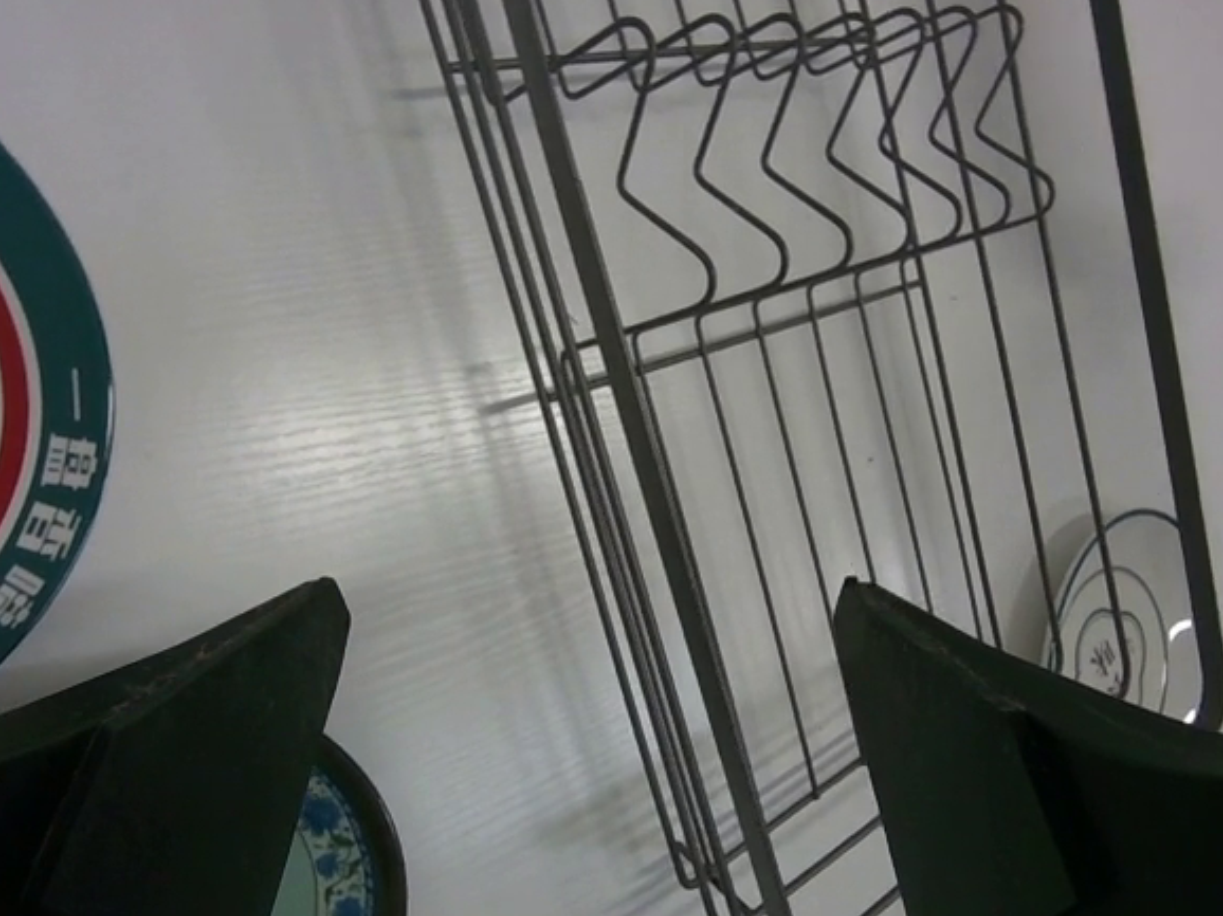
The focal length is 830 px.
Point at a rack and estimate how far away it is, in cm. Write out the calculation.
Location: (769, 204)
Edges: (568, 504), (1181, 401)
Size in pixels = √((1181 - 568)² + (504 - 401)²) = 622 px
Physical size ≈ 25.3 cm
Distance = focal length · physical size / size in pixels = 830 · 25.3 / 622 = 33.8 cm
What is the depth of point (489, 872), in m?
0.290
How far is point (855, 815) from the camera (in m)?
0.387
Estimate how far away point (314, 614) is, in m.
0.133
